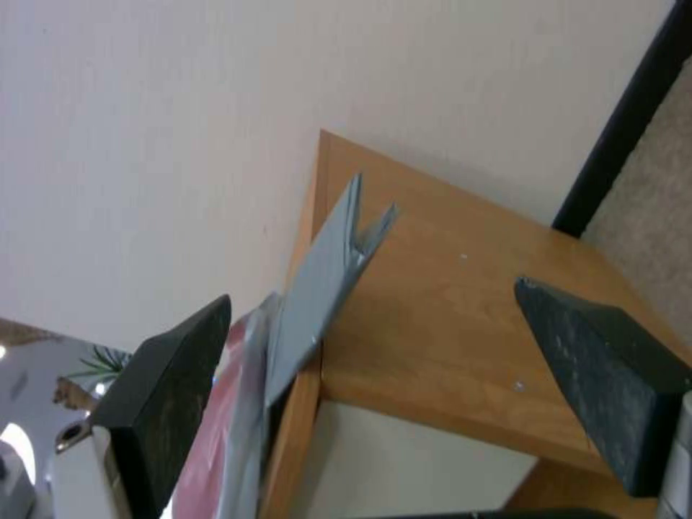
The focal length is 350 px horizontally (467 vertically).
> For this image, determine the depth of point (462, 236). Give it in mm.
399 millimeters.
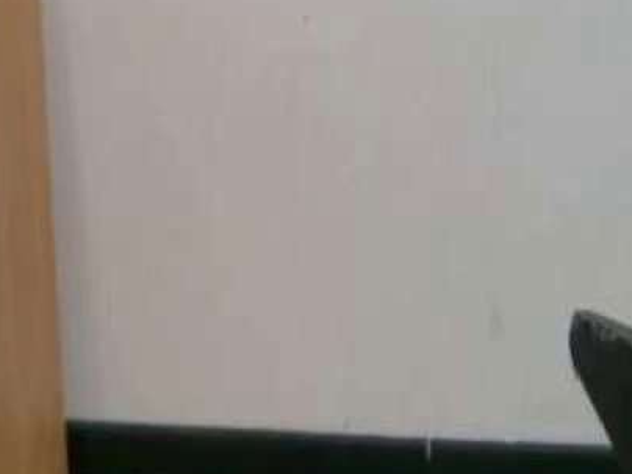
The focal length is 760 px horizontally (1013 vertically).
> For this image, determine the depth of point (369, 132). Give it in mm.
690 millimeters.
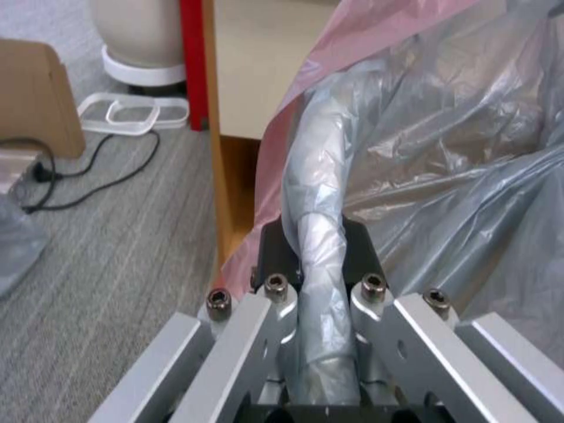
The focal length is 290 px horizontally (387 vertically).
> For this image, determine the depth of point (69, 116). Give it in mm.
746 millimeters.
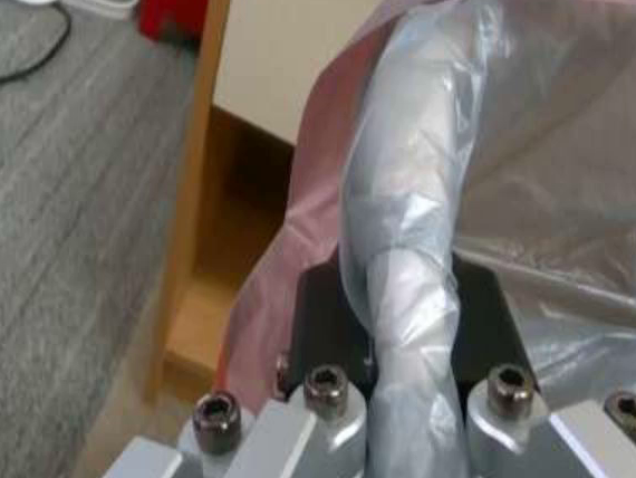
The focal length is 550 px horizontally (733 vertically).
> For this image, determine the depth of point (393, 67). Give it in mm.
102 millimeters.
